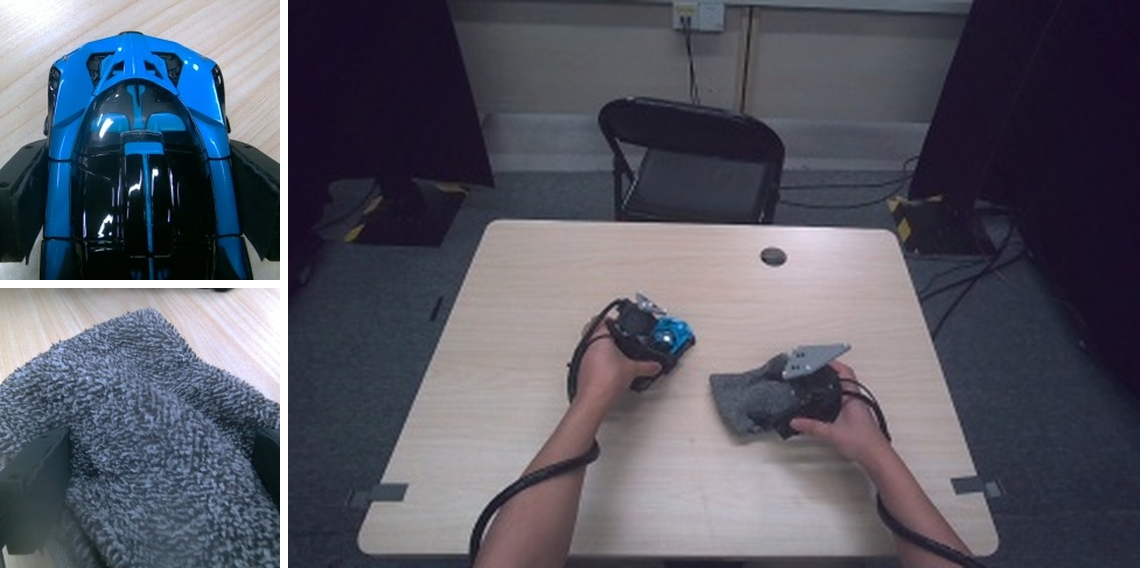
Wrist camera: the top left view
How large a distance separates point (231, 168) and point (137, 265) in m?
0.04

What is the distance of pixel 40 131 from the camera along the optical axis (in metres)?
0.11

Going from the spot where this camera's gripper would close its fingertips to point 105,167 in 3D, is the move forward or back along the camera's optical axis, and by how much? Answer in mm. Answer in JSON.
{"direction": "back", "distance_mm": 41}

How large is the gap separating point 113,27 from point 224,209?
0.11 meters

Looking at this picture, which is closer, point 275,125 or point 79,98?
point 79,98

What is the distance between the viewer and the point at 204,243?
2.77 inches

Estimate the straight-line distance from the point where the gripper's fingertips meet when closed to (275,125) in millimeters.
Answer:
68

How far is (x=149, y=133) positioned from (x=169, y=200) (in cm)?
2.0

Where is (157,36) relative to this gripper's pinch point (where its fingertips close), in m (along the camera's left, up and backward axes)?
(-0.012, 0.062, -0.022)

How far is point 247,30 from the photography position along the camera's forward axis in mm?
143

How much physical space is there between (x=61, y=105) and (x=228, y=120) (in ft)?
0.26

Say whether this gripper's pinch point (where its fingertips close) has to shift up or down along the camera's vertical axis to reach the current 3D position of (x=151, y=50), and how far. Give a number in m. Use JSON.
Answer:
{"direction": "up", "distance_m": 0.039}

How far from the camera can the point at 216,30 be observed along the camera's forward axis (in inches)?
5.56

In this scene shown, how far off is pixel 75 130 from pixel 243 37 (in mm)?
111

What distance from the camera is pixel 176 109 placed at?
0.273 feet

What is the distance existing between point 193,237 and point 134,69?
0.05m

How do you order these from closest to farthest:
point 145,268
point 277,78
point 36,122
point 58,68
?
point 145,268, point 58,68, point 36,122, point 277,78

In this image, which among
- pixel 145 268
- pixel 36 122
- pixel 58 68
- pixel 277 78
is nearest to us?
pixel 145 268

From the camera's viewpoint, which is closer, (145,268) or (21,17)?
(145,268)

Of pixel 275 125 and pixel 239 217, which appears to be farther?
pixel 275 125

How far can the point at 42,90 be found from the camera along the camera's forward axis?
11.8cm

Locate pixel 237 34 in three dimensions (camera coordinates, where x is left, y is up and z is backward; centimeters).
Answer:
(-5.1, 5.7, -14.2)

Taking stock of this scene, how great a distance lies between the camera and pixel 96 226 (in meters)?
0.07

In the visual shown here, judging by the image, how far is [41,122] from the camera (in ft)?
0.37

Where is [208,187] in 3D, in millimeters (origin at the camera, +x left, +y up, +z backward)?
(-19, -14, -76)

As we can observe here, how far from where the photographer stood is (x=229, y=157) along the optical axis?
81 millimetres

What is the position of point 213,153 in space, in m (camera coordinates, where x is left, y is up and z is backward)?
(-0.022, -0.004, -0.080)
